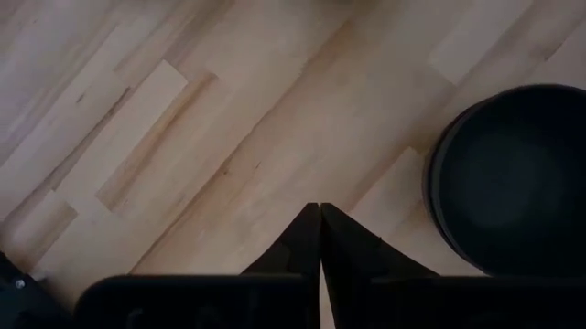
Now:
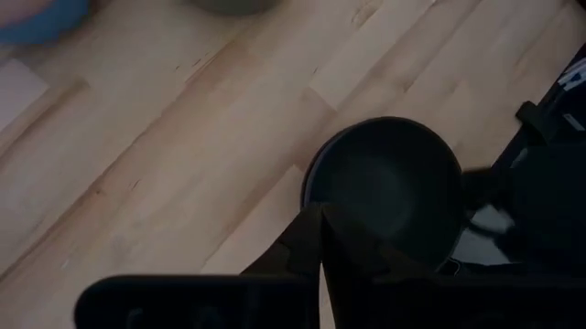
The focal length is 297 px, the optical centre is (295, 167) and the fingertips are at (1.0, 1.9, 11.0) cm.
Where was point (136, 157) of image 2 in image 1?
[257, 141]
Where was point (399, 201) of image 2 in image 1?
[543, 185]
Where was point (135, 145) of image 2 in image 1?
[256, 131]
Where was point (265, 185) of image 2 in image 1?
[378, 168]
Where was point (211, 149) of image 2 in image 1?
[325, 132]
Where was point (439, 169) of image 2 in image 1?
out of view
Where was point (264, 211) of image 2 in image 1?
[376, 195]
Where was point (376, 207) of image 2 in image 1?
[511, 192]
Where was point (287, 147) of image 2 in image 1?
[401, 129]
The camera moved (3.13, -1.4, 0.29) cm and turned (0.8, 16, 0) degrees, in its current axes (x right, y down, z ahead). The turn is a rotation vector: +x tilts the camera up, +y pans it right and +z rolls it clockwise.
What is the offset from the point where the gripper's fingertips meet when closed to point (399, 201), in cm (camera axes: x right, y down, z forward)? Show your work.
Match in image 1: (543, 185)
Lens distortion: small
Without the rotation = (543, 185) rotated by (-0.8, -16, 0) degrees = (427, 186)
Shift in x = 427 - 399 = 28 px
Pixels from centre = 427 - 295 = 132 px
Depth = (focal length * move right - pixels from centre * move ahead) / shift = (297 * 3.13 - 132 * 0.29) / 28 = (929.61 - 38.28) / 28 = 891.33 / 28 = 31.8 cm
Right of the camera = (x - centre x) * depth / focal length = (399 - 295) * 31.8 / 297 = 11.1 cm
Down from the camera = (y - centre y) * depth / focal length = (201 - 167) * 31.8 / 297 = 3.6 cm
Offset = (right, down, depth) - fingertips = (11.1, 3.6, 31.8) - (1.0, 1.9, 11.0) = (10.1, 1.7, 20.8) cm
Between the fingers? no
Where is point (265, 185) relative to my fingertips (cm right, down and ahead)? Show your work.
Match in image 1: (378, 168)
Lens distortion: small
Without the rotation = (378, 168) rotated by (-0.8, -16, 0) degrees = (293, 172)
Shift in x = 293 - 265 = 28 px
Pixels from centre = 293 - 295 = -2 px
Depth = (focal length * move right - pixels from centre * move ahead) / shift = (297 * 3.13 - (-2) * 0.29) / 28 = (929.61 - (-0.58)) / 28 = 930.19 / 28 = 33.2 cm
Right of the camera = (x - centre x) * depth / focal length = (265 - 295) * 33.2 / 297 = -3.4 cm
Down from the camera = (y - centre y) * depth / focal length = (185 - 167) * 33.2 / 297 = 2.0 cm
Offset = (right, down, depth) - fingertips = (-3.4, 2.0, 33.2) - (1.0, 1.9, 11.0) = (-4.4, 0.1, 22.2) cm
Between the fingers? no
